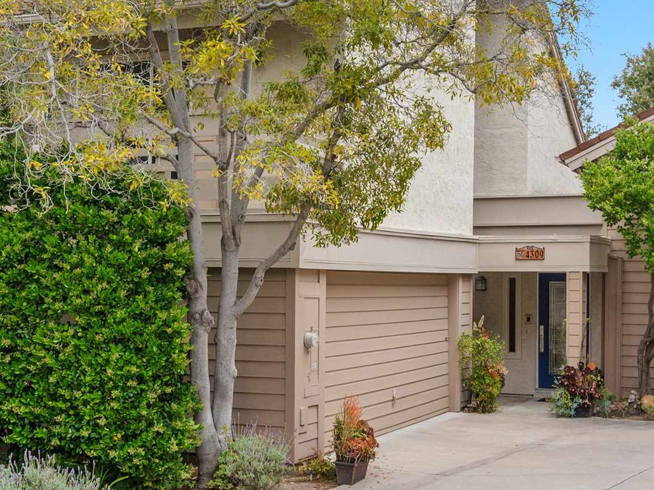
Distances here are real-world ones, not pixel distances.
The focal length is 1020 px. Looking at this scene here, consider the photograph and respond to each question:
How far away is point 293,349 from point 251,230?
1410 mm

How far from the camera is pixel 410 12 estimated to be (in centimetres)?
1020

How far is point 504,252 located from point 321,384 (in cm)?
567

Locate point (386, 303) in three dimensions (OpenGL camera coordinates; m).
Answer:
(0.84, -0.81, -14.01)

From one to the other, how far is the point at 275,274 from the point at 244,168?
189 cm

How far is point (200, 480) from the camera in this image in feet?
33.8

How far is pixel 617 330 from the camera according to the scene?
705 inches

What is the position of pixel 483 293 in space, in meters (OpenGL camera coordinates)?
(3.01, -0.93, -19.32)

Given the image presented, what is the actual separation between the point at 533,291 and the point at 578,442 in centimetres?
608

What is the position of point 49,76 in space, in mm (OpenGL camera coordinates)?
(-2285, 1388, -8572)

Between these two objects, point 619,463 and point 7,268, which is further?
point 619,463

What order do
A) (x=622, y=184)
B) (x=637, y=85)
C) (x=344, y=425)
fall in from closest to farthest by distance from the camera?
(x=344, y=425)
(x=622, y=184)
(x=637, y=85)

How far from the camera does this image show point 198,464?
10.5m

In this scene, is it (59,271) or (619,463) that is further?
(619,463)

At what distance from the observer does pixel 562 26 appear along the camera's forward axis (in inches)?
413

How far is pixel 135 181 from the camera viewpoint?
953 cm

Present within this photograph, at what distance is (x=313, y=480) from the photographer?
437 inches

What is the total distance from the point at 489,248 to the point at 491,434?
12.1ft

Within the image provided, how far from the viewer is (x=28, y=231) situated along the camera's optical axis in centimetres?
929

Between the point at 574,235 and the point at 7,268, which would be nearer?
the point at 7,268

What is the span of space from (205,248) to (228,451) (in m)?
2.46

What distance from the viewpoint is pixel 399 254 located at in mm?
13630

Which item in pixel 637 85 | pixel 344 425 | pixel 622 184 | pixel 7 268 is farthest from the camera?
pixel 637 85
